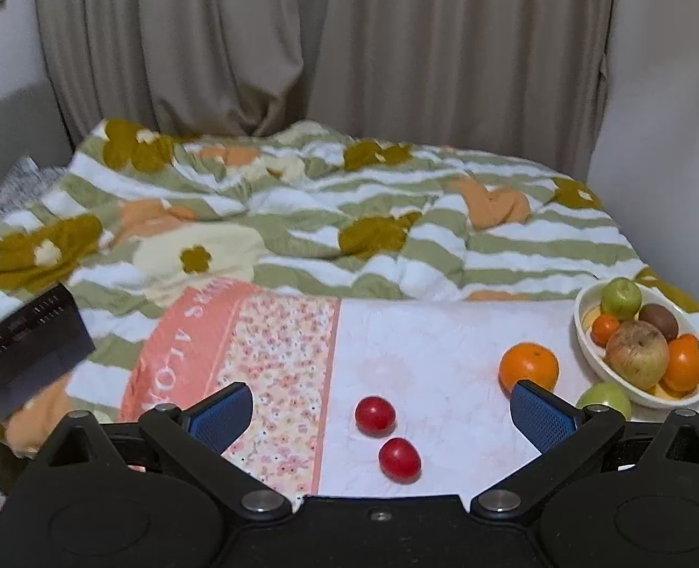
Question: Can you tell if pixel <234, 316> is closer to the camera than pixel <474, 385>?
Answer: no

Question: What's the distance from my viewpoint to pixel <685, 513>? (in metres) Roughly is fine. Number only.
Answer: 0.04

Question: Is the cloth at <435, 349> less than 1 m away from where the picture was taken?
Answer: yes

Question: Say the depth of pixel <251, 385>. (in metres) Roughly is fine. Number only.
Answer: 0.36

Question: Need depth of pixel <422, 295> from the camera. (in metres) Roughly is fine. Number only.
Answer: 0.71

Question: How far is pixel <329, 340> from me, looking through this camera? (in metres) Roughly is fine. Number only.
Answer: 0.41

